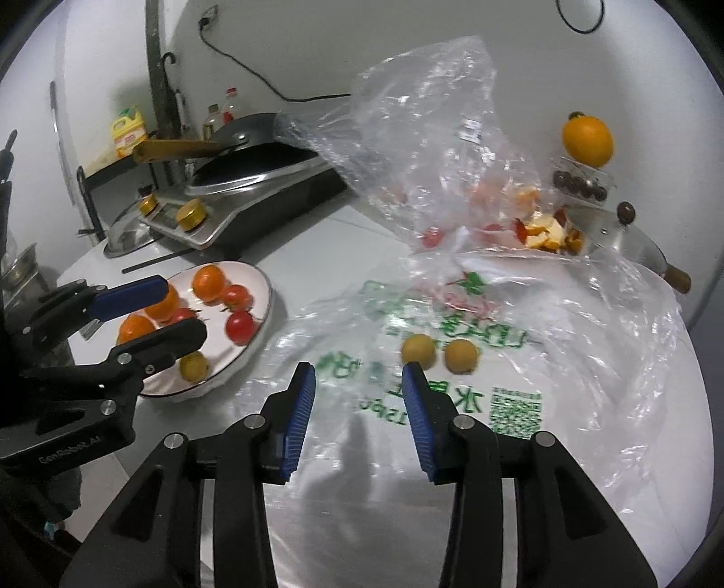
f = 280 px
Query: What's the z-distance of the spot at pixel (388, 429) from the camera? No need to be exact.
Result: 17 cm
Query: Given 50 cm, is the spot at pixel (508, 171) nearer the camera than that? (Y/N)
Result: Y
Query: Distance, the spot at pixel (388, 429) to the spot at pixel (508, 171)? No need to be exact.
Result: 31 cm
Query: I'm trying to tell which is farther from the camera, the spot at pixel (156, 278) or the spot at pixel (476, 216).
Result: the spot at pixel (476, 216)
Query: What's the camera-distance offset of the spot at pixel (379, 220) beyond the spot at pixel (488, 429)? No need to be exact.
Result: 33 cm
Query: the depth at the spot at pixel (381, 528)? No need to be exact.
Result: 12 cm
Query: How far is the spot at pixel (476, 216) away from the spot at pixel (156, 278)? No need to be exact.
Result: 31 cm
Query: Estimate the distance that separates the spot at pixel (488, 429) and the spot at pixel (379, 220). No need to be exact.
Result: 37 cm
